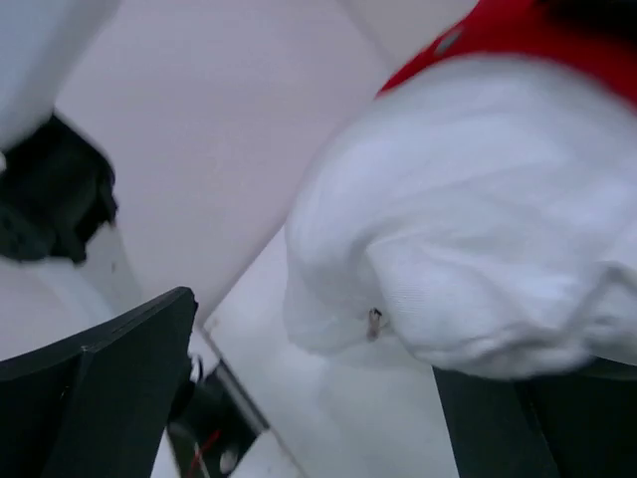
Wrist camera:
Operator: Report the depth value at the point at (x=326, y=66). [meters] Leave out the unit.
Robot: 0.880
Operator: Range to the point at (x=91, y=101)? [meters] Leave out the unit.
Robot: 0.665
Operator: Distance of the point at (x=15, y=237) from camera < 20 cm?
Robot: Nope
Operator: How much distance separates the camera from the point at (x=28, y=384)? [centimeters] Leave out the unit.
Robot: 6.5
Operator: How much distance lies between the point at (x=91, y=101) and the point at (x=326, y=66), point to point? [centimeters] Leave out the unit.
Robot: 48.5
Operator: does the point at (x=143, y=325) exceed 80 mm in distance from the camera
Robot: Yep
